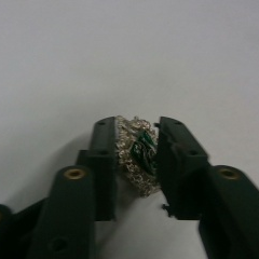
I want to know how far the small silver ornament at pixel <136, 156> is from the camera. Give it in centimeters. Around 9 centimeters.
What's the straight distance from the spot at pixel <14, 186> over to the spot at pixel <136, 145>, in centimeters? Looks like 6 centimeters.
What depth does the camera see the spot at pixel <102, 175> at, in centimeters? Somewhere near 7 centimeters.
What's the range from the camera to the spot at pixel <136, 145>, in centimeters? 10 centimeters or so.
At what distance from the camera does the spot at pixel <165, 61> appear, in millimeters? 170 millimeters from the camera.
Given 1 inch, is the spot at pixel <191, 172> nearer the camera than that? No
